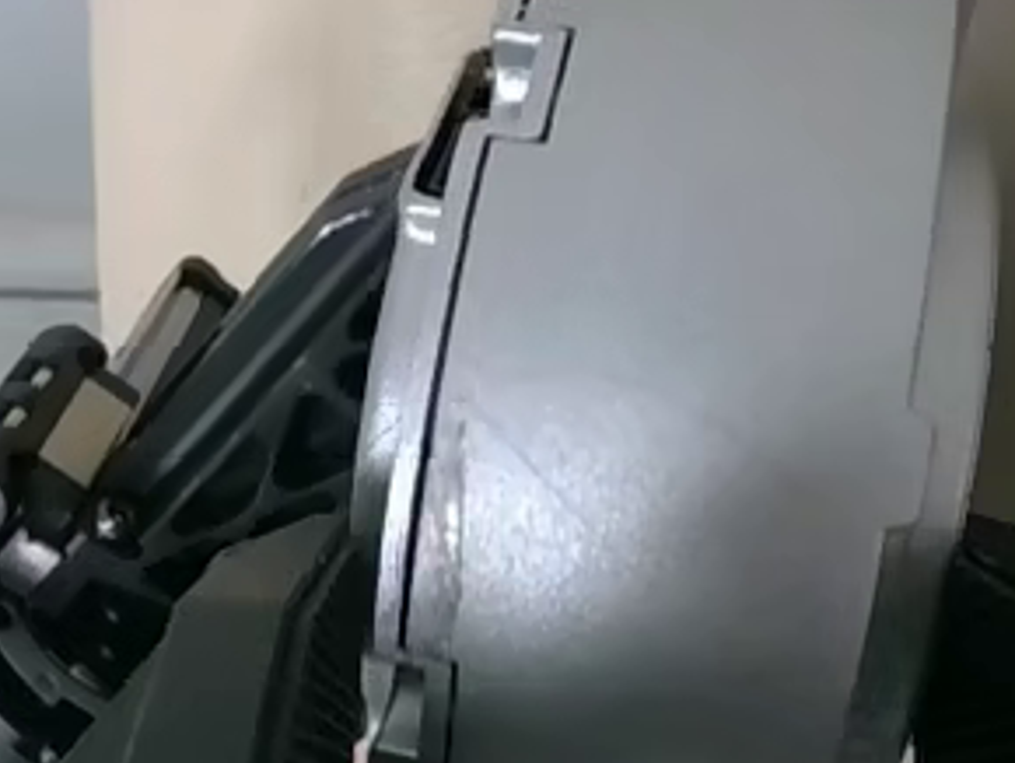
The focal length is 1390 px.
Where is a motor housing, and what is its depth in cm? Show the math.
Location: (712, 509)
Edge pixels: (371, 389), (968, 488)
Size in the image = √((968 - 371)² + (488 - 389)²) = 605 px
Real size ≈ 3.5 cm
Depth = focal length × real size / size in the image = 1390 × 3.5 / 605 = 8.0 cm
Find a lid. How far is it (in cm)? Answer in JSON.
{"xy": [407, 439], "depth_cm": 8.2}
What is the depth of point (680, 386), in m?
0.079
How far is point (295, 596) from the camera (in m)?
0.080
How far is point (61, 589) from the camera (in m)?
0.149
